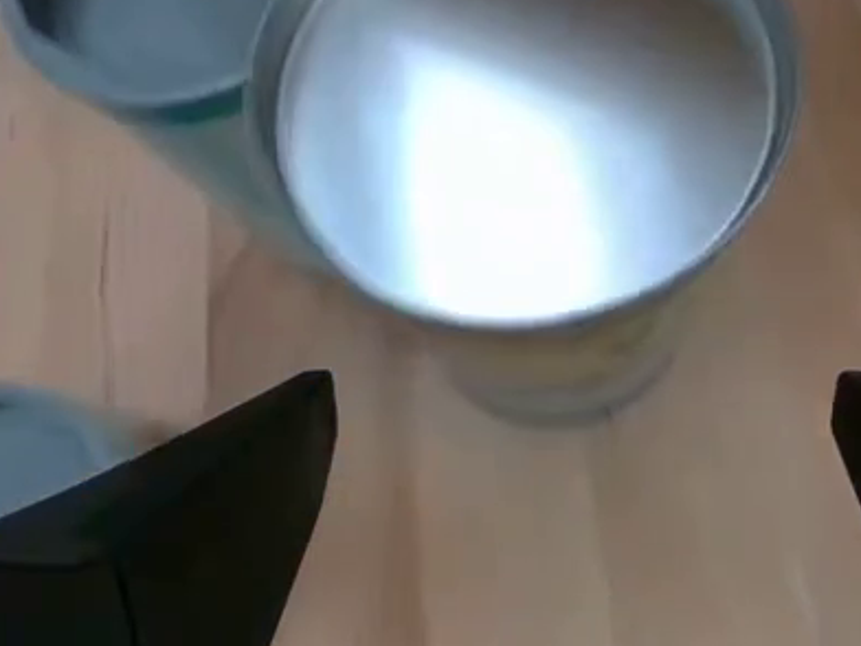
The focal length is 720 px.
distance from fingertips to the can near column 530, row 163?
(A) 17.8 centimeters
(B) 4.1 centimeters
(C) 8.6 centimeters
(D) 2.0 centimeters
(B) 4.1 centimeters
